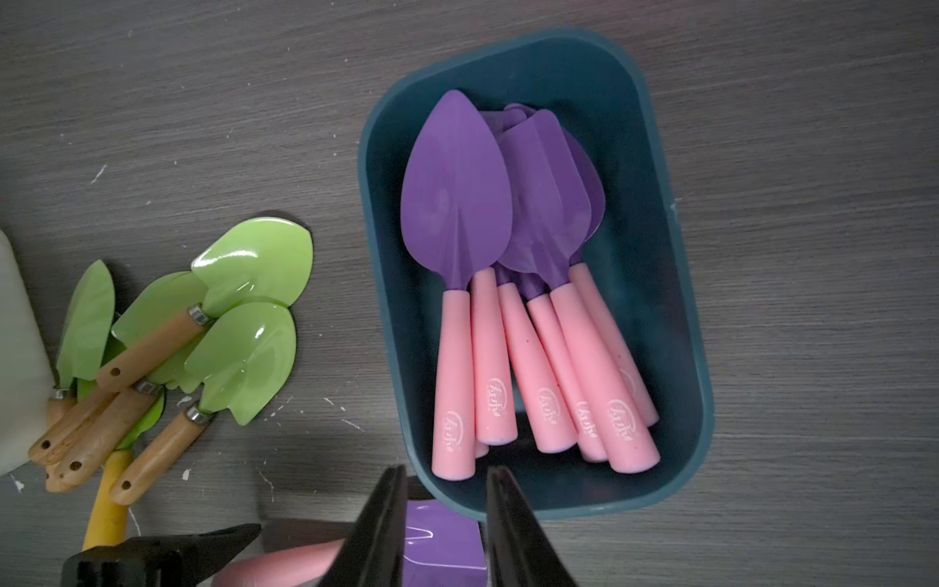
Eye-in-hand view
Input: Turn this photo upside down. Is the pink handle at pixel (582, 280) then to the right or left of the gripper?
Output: left
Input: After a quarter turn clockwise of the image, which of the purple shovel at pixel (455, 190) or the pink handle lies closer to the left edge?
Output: the pink handle
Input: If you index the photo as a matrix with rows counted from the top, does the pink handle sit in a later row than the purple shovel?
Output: yes
